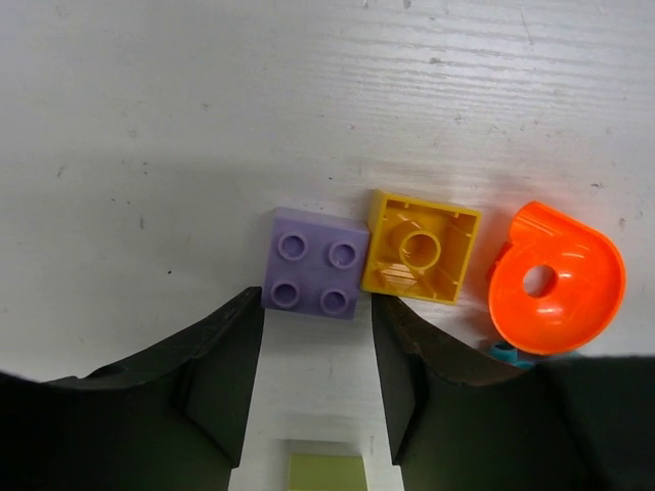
How far does the camera sit from the surface at [532, 329]?
14.0 cm
The surface at [617, 147] is how far from the camera?
14.3 cm
please estimate depth for the surface at [498, 267]
13.2 cm
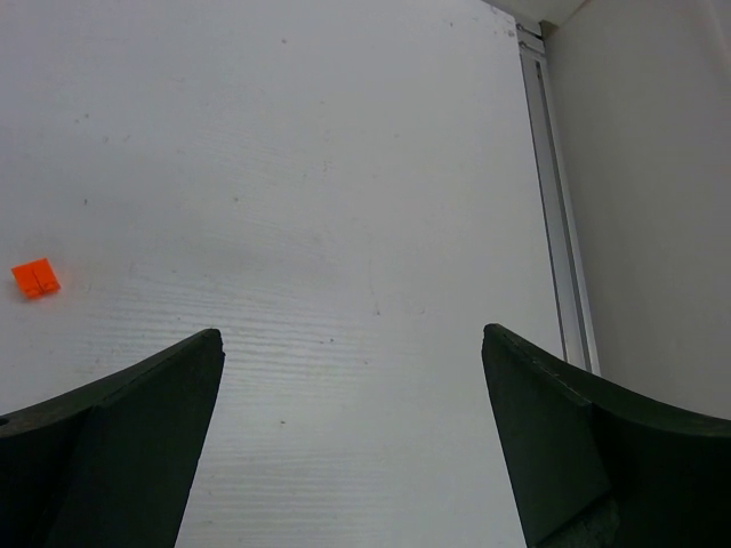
How far does the camera sit from the surface at [327, 32]?
38.8 cm
The surface at [18, 440] is how far from the camera?
6.3 cm
please estimate depth for the surface at [370, 133]
37.2 cm
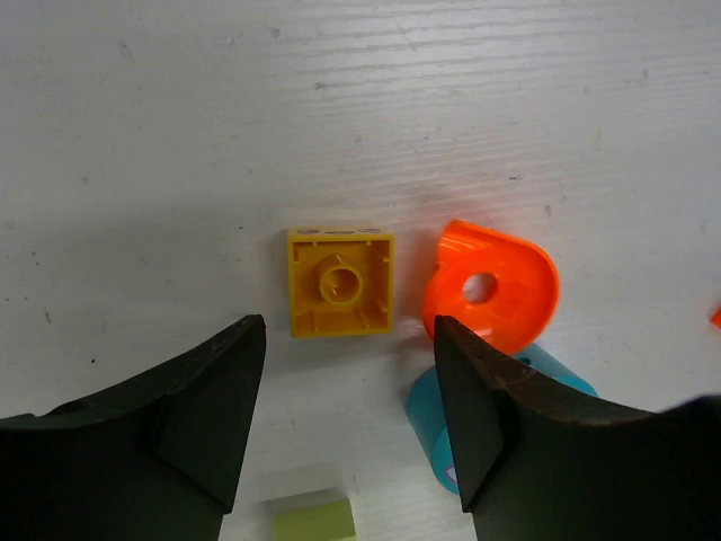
How far does the camera sit from the surface at [477, 362]?
9.9 cm
The surface at [156, 498] is how far from the camera?
7.5 cm
please estimate depth for the surface at [167, 310]
14.9 cm
